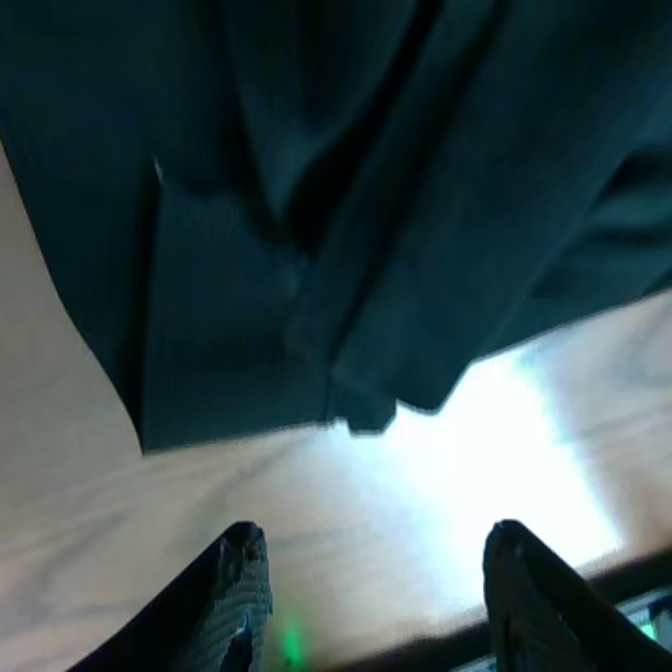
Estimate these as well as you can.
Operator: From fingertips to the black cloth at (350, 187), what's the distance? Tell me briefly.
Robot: 3.9in away.
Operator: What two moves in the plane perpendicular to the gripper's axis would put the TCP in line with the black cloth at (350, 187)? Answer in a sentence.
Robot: Go 0.3in to the left and 1.5in up.
